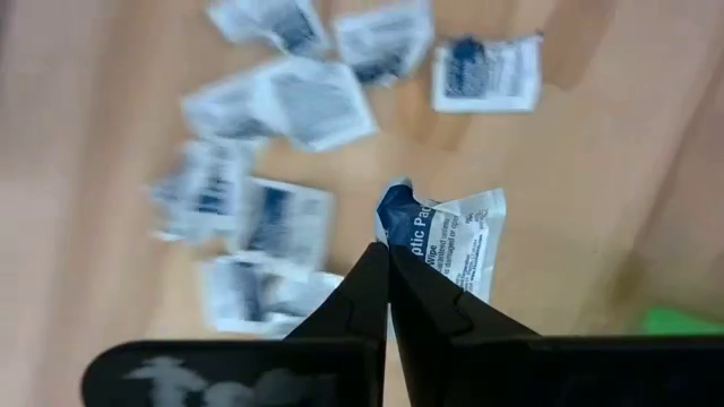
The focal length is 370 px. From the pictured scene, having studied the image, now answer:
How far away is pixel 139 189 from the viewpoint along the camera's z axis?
0.734 ft

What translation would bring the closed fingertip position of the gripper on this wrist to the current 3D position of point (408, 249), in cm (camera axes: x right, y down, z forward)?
(0.5, -0.4, 0.6)

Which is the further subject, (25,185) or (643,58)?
(25,185)

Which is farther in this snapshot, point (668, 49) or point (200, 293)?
point (200, 293)

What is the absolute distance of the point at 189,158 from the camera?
7.99 inches

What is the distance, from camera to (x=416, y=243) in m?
0.12

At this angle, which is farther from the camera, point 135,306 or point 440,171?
point 135,306

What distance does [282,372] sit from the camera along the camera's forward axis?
0.04 metres

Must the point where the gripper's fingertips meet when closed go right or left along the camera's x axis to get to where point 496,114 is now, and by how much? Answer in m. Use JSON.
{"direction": "right", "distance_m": 0.060}

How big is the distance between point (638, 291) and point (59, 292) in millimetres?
359

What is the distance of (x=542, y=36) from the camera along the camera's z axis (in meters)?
0.18

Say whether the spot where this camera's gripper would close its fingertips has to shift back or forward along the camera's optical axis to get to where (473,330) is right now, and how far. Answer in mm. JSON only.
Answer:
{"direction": "back", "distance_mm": 47}

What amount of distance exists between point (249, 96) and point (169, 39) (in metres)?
0.06

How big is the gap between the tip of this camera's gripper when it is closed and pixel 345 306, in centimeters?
4.1

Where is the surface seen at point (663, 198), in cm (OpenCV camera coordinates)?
(15.6, -0.3, 18.7)

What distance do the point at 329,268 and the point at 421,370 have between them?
13.5 cm

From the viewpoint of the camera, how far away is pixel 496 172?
0.640 ft

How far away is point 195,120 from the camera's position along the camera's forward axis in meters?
0.20

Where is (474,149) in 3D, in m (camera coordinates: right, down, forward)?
(0.061, -0.028, 0.194)

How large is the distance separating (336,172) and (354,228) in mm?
34

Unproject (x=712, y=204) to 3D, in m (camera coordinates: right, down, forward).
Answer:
(0.179, 0.000, 0.185)

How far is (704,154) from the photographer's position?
0.18 m

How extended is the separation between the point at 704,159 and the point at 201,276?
0.28 meters

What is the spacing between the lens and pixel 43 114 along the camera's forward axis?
0.22m
